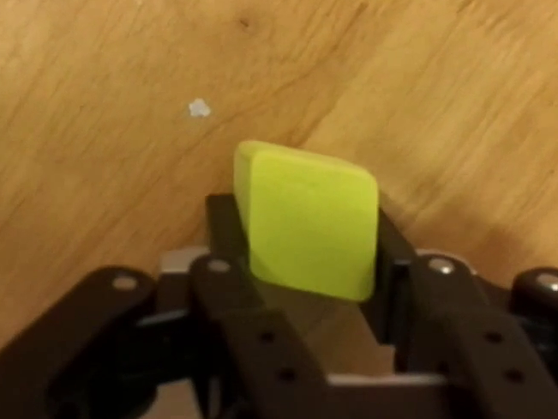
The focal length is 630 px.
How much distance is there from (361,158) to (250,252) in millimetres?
52

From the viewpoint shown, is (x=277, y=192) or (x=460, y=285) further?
(x=277, y=192)

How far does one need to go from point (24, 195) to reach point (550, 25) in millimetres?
156

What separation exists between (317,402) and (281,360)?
11 millimetres

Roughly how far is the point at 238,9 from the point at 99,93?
1.82 inches

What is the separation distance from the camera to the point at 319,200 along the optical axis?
5.97 inches

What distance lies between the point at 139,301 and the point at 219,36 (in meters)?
0.093

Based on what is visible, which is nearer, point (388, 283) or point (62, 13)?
point (388, 283)

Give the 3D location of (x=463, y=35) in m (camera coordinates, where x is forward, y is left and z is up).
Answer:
(0.183, -0.050, 0.048)

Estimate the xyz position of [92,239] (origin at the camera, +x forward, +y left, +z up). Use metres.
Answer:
(0.179, 0.055, -0.009)

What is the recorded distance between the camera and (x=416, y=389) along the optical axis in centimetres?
10.0

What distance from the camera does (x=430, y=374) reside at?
4.45 inches

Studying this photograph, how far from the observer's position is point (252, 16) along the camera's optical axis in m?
0.177

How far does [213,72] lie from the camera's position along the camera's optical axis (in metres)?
0.178

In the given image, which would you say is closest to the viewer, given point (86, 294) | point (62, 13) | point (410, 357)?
point (86, 294)

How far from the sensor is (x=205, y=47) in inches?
6.97

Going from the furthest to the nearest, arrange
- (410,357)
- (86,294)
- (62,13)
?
(62,13)
(410,357)
(86,294)

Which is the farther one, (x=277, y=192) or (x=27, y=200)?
(x=27, y=200)

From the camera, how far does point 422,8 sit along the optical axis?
0.181m

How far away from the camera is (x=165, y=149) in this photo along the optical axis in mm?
178

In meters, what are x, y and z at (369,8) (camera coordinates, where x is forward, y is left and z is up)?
(0.180, -0.025, 0.056)

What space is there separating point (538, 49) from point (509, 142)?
0.027 m

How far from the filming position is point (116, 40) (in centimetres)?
17.4
